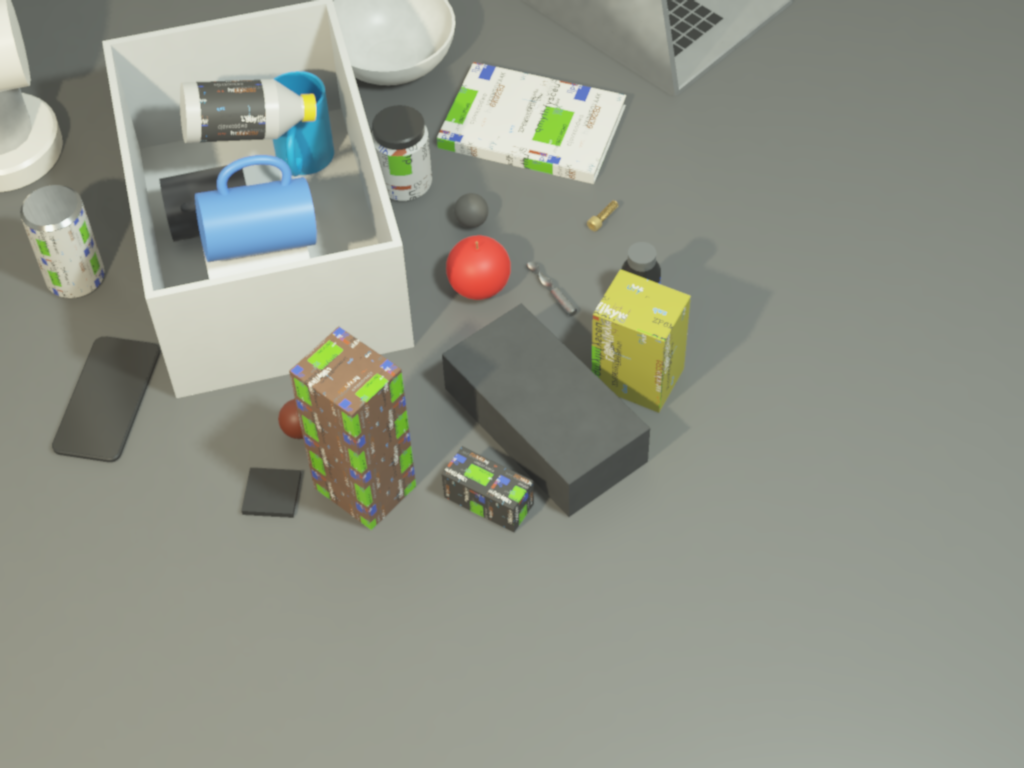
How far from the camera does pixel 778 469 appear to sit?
5.953ft

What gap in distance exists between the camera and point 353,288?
1815 mm

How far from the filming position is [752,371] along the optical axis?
74.33 inches

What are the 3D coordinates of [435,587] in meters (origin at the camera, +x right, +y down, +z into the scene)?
(-0.076, 0.201, 1.743)

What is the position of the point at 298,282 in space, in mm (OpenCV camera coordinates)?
(-216, -103, 1786)

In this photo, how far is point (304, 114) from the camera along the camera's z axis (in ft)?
6.416

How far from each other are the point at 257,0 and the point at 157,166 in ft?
0.990

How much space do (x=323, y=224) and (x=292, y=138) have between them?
10.5 cm

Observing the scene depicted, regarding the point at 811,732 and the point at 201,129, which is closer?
the point at 811,732

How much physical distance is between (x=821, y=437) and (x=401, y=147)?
1.849 ft

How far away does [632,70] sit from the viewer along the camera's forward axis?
2155mm

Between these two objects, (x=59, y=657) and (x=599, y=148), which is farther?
(x=599, y=148)

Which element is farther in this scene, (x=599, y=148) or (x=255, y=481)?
(x=599, y=148)

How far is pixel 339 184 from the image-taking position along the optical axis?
2056 millimetres

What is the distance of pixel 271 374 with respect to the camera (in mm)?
1894

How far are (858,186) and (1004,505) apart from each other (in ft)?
1.460

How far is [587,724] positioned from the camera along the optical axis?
5.426 feet

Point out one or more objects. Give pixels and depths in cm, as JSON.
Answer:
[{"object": "box", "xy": [488, 489], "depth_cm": 175.5}, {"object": "bowl", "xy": [394, 37], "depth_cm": 219.5}]
